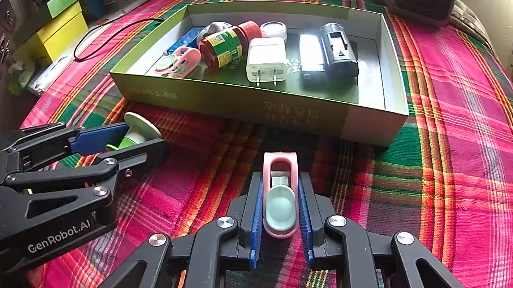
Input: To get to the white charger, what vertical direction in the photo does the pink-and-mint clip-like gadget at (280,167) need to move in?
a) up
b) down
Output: a)
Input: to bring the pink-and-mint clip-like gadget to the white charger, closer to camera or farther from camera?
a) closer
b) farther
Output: b)
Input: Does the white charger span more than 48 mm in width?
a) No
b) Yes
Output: a)
